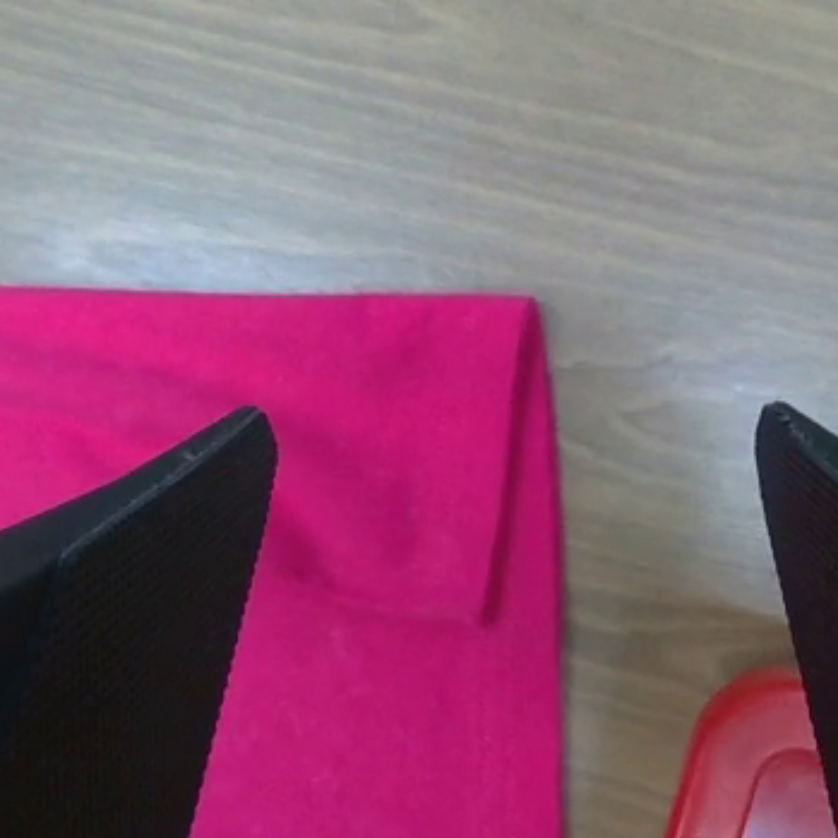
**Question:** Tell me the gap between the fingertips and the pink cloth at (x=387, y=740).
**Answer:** 6.4 in

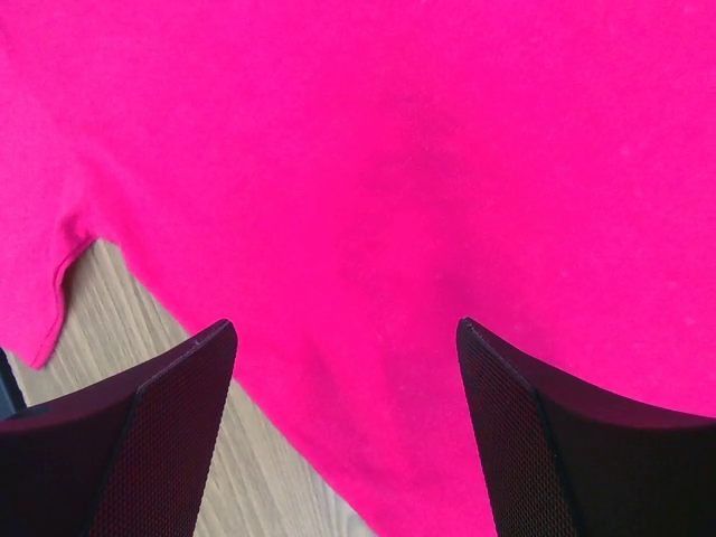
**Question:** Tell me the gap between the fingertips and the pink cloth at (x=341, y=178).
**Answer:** 3.5 in

